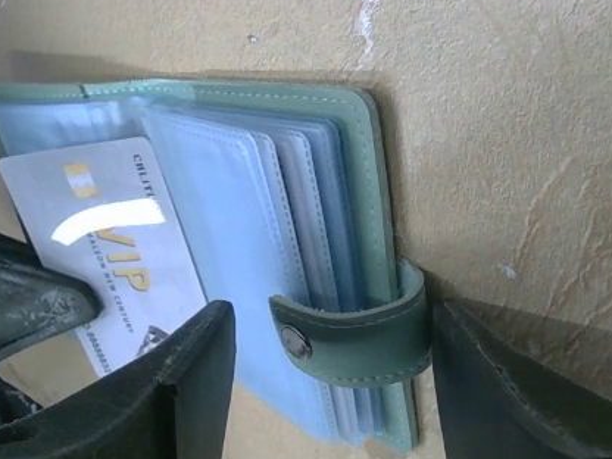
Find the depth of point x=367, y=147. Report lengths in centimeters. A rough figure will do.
The depth is 14 centimeters.
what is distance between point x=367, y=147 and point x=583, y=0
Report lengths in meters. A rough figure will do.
It comes to 0.05 meters.
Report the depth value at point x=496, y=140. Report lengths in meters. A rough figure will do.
Its depth is about 0.12 meters.
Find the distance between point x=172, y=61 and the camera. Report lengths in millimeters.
Estimated at 177 millimeters.
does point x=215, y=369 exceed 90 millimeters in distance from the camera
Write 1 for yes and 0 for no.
1
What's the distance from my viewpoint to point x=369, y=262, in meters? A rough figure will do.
Close to 0.15 meters.
